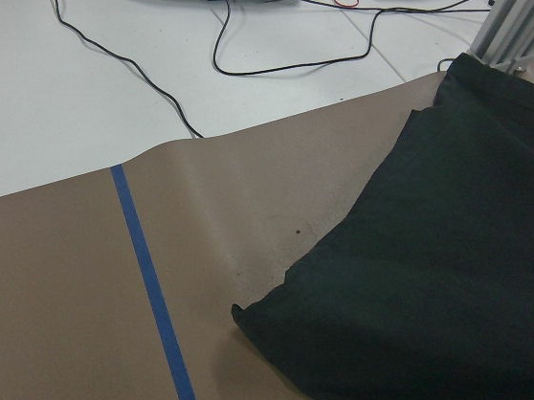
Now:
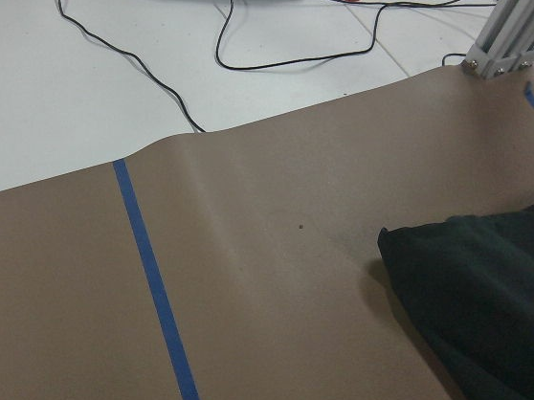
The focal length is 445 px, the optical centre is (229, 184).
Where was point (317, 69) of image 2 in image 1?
[313, 74]
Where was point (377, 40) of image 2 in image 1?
[373, 46]
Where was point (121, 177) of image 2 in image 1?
[118, 183]
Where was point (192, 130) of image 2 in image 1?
[190, 136]
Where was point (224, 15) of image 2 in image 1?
[221, 21]
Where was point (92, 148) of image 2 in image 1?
[90, 154]
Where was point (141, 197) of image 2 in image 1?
[138, 203]
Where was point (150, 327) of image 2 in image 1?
[148, 333]
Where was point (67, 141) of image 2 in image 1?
[65, 146]
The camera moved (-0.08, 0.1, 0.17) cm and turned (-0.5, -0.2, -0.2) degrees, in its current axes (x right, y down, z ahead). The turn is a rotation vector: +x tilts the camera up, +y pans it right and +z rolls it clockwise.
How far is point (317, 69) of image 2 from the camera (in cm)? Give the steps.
Match in image 1: (313, 74)
Lens distortion: small
Without the rotation = (313, 74) rotated by (0.5, 0.2, 0.2) degrees = (315, 70)
Shift in x = 315 - 317 = -2 px, too small to triangulate
Depth ≈ 61.9 cm
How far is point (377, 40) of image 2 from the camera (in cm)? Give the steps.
Match in image 1: (373, 46)
Lens distortion: small
Without the rotation = (373, 46) rotated by (0.5, 0.2, 0.2) degrees = (376, 42)
Shift in y = 42 - 40 = 2 px, too small to triangulate
Depth ≈ 65.7 cm
